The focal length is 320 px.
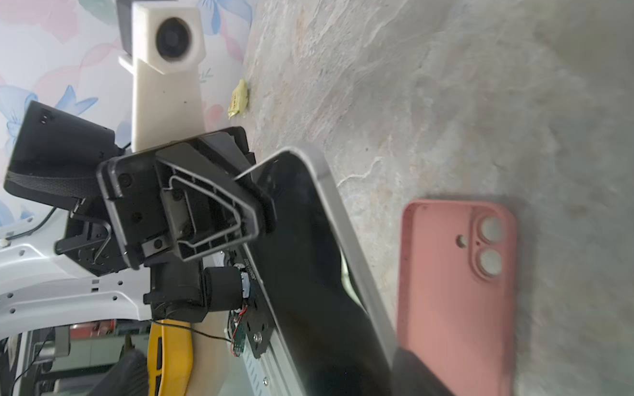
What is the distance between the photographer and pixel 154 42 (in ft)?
0.512

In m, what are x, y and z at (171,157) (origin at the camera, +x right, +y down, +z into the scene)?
(-0.079, -0.020, 0.164)

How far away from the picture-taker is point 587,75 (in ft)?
0.575

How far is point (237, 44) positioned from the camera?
615 mm

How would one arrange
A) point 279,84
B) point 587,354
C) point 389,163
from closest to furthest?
point 587,354 < point 389,163 < point 279,84

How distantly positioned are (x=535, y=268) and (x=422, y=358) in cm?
9.7

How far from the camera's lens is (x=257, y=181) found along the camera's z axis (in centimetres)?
14.4

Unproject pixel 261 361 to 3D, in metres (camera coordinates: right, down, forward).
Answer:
(-0.078, 0.208, 0.442)

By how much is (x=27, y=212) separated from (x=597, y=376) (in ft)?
2.587

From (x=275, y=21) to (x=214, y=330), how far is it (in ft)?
1.760

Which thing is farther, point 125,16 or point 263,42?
point 263,42

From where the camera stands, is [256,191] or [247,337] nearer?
[256,191]

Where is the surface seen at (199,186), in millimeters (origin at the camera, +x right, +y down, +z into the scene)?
(-59, -5, 154)

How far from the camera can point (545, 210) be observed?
0.187m

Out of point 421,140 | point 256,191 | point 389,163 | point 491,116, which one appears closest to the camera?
point 256,191

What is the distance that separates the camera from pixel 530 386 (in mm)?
190

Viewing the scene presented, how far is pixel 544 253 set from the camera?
0.187 metres

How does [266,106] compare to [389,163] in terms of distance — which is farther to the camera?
[266,106]

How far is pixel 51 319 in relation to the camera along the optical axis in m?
0.359

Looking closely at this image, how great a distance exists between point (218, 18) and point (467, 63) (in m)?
0.510

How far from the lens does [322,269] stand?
12.3 cm

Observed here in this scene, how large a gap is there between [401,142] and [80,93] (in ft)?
1.837

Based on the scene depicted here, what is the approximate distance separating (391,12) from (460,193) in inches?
6.28
